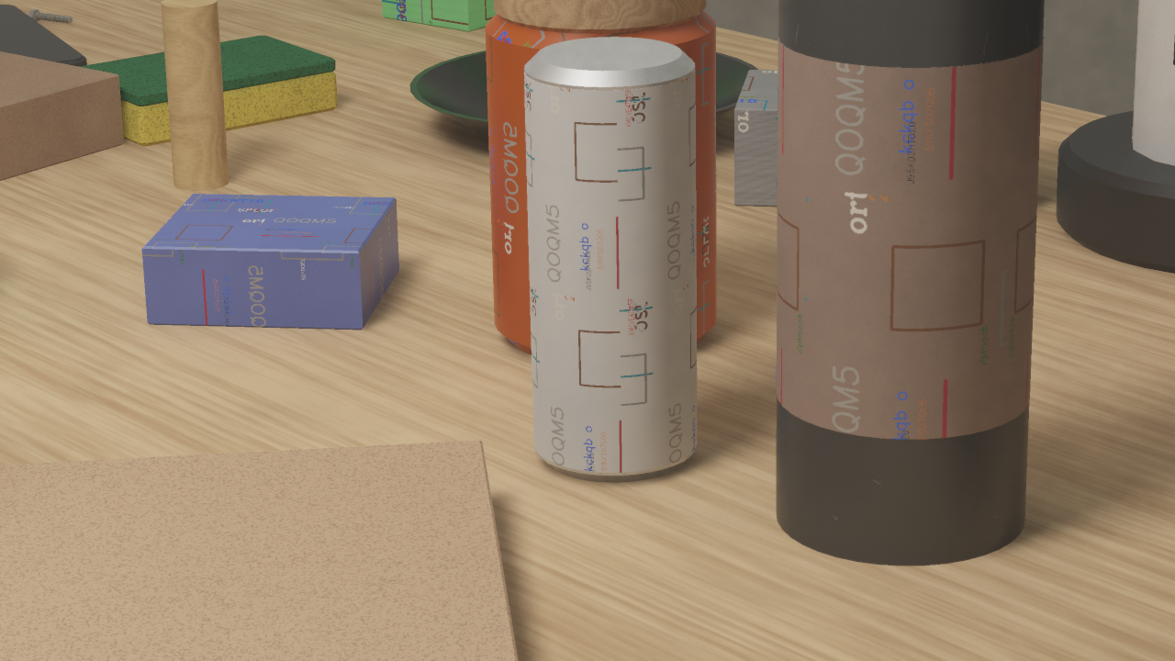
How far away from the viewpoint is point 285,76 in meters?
1.293

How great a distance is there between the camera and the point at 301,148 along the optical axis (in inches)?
49.28

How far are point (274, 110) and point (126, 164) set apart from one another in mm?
92

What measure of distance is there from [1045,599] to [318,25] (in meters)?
0.804

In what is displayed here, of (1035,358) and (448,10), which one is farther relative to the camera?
(448,10)

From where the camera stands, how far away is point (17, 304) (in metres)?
1.046

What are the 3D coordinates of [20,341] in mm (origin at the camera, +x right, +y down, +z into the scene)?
(-209, 4, 1004)

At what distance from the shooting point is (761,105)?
1142mm

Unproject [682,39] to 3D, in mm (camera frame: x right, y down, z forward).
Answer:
(33, -100, 936)

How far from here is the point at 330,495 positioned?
2.642 feet

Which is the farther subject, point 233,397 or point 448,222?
point 448,222

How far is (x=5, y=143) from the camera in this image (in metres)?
1.206

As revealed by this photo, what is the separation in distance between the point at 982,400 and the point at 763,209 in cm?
36.6

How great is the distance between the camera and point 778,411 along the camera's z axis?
821 millimetres

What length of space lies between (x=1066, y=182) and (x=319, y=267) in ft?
1.001

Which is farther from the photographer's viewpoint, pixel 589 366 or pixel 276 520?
pixel 589 366

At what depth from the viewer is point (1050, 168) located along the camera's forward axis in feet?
3.929
